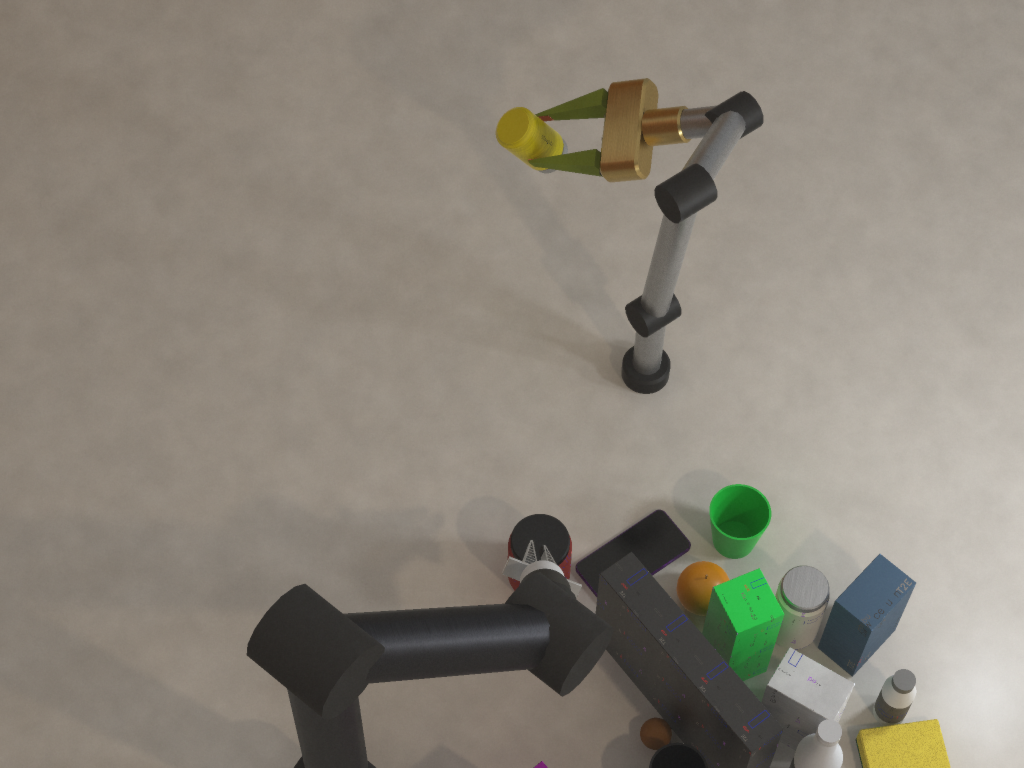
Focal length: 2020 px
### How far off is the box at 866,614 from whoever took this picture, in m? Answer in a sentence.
That's 2.64 meters.

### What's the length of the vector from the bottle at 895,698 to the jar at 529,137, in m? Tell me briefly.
~0.92 meters

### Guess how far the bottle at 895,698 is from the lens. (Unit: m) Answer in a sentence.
I'd say 2.66 meters.

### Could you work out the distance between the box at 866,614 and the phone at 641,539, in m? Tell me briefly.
~0.37 meters

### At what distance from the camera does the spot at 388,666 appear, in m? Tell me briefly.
About 2.20 meters.

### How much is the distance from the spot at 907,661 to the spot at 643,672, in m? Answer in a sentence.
It comes to 0.38 meters.

